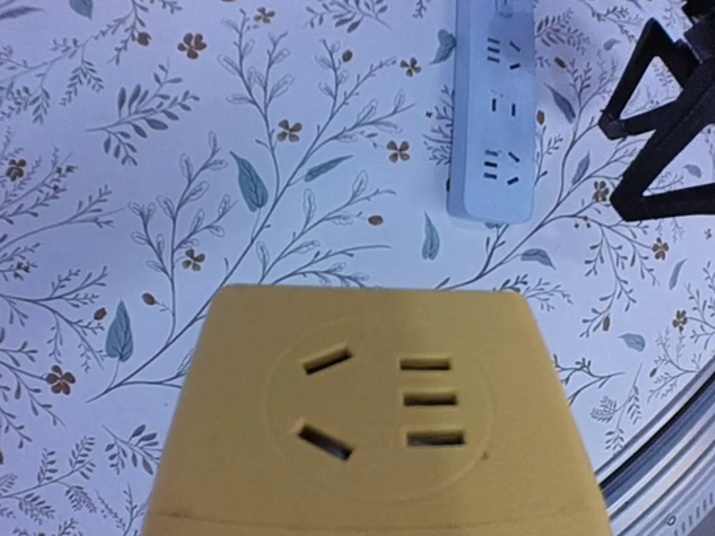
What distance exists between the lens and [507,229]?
0.858 ft

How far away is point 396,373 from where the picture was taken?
0.061 m

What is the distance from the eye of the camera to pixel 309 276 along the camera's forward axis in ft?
0.790

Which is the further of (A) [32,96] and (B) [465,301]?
(A) [32,96]

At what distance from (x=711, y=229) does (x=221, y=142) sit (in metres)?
0.384

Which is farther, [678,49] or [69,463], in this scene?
[69,463]

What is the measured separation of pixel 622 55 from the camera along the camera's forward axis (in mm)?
279

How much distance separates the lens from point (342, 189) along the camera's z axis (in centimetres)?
24.3

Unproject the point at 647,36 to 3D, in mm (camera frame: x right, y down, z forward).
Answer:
(163, -133, 194)

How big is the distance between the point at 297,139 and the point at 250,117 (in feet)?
0.097

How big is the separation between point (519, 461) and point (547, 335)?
0.792 ft

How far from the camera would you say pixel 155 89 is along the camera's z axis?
0.223 m

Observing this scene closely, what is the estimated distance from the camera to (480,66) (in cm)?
22.8

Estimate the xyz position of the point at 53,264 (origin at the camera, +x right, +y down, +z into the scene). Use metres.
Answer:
(-0.172, -0.002, 0.214)

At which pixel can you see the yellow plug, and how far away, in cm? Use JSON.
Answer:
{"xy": [371, 439], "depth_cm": 5.3}

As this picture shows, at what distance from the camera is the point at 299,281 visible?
0.240 metres

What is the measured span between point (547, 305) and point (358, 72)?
7.24 inches

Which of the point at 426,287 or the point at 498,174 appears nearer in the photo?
the point at 498,174
